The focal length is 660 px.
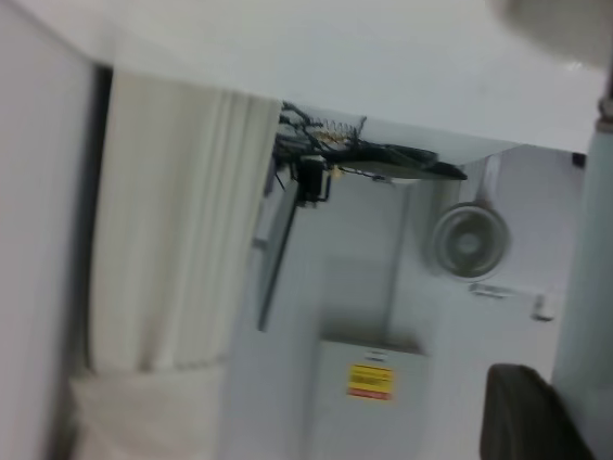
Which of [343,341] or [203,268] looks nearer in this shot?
[203,268]

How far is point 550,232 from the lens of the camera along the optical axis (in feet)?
9.657

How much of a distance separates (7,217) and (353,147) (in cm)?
115.5

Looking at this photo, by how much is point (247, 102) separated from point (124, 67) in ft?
0.452

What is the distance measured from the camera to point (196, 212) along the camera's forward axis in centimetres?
74.3

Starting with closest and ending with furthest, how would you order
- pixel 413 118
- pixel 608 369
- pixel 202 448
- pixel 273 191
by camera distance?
pixel 608 369
pixel 413 118
pixel 202 448
pixel 273 191

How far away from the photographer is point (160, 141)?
72.2 cm

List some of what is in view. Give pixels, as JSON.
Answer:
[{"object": "spoon", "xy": [603, 291]}]

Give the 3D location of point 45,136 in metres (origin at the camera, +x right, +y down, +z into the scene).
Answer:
(-0.251, -0.090, 0.638)

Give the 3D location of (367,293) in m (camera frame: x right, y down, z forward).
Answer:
(0.298, 0.312, 3.236)

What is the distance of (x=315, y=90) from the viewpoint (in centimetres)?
64.5

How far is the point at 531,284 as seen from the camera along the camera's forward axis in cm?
296.3

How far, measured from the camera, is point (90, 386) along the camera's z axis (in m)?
0.764

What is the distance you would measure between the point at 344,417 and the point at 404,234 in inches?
36.96

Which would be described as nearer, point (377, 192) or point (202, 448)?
point (202, 448)

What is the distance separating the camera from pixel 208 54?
0.570 metres

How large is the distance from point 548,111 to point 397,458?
115.13 inches

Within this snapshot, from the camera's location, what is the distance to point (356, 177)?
10.584 feet
